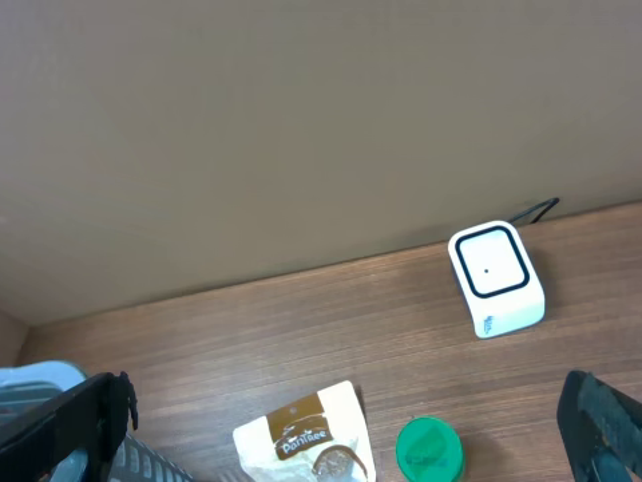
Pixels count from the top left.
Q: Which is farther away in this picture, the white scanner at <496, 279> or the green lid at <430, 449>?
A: The white scanner
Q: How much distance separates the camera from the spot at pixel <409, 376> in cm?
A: 55.3 cm
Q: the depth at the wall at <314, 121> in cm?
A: 51.0 cm
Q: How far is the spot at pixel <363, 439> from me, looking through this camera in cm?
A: 52.3 cm
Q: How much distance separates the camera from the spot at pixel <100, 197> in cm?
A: 59.3 cm
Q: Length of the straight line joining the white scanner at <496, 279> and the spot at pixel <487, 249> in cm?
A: 3.9 cm
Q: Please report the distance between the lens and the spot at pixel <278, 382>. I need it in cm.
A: 60.9 cm
